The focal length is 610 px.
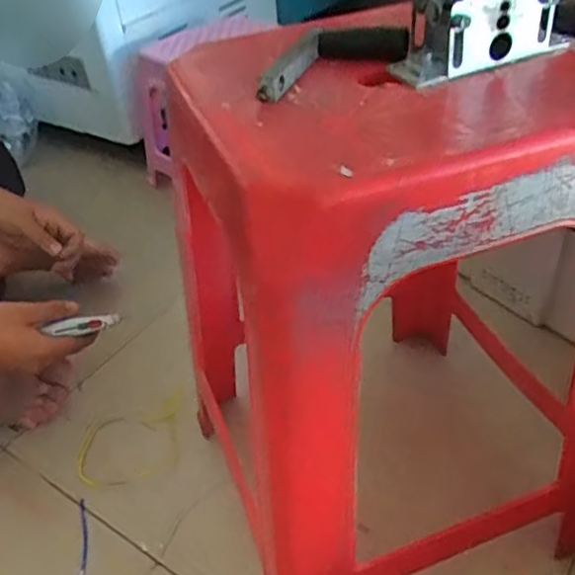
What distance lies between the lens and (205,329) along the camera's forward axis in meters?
0.577

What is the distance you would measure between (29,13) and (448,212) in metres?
1.050

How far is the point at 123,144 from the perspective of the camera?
1141 millimetres

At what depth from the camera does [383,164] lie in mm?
306

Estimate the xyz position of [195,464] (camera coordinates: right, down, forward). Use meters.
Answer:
(-0.104, 0.199, 0.689)

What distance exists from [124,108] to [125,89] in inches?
1.42

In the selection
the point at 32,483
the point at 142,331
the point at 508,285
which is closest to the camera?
the point at 32,483

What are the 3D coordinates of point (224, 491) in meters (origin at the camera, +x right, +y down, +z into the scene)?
(-0.067, 0.218, 0.658)

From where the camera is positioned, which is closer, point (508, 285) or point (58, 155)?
point (508, 285)

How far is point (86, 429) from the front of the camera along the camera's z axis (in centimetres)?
73.7

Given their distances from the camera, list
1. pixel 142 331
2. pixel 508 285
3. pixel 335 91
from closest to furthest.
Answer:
pixel 335 91 → pixel 508 285 → pixel 142 331

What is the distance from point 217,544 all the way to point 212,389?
0.525 ft

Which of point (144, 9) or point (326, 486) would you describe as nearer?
point (326, 486)

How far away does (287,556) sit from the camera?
43.5cm

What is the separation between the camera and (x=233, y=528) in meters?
0.632

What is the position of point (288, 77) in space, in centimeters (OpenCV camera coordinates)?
(0.1, -13.1, 38.5)

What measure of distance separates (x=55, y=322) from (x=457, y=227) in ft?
1.722

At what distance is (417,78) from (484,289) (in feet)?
1.615

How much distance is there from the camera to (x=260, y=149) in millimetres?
325

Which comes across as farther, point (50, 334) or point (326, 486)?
point (50, 334)

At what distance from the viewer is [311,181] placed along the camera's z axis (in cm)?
30.3

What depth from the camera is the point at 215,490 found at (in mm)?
661

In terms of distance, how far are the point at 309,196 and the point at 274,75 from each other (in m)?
0.116
